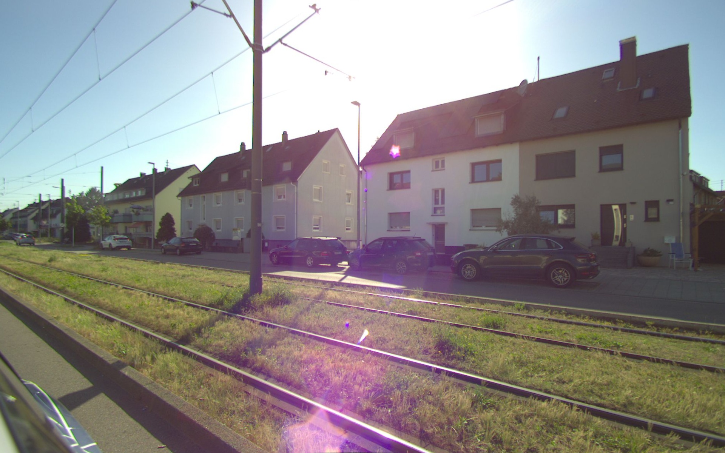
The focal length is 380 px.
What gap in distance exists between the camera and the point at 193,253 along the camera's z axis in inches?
1109

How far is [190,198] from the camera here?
151ft

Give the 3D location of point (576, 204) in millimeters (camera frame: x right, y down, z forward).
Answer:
(11253, -1060, 19316)

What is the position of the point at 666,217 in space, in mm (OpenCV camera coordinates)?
(13954, -329, 16984)

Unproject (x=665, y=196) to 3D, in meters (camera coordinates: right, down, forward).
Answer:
(13.96, -1.28, 17.02)

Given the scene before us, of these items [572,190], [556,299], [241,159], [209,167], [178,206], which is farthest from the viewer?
[178,206]

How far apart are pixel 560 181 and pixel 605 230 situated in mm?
3139

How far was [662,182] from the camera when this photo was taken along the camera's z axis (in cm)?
1709

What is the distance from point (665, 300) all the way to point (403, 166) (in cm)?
1865

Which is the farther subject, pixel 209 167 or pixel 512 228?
pixel 209 167

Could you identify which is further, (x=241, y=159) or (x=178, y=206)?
(x=178, y=206)

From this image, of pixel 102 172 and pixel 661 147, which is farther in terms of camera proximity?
pixel 102 172

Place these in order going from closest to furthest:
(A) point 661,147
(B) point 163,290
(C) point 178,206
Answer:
(B) point 163,290
(A) point 661,147
(C) point 178,206

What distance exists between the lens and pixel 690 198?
16.5 meters

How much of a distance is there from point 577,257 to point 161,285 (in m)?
12.1

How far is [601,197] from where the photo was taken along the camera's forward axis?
18.6 meters

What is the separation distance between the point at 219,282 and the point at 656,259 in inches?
698

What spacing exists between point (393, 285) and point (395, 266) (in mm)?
3520

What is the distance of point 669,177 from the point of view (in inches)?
667

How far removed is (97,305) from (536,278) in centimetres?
1159

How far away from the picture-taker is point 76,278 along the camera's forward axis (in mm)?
12090

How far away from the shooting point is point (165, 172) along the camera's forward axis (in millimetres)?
61411

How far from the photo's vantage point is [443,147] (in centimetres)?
2434
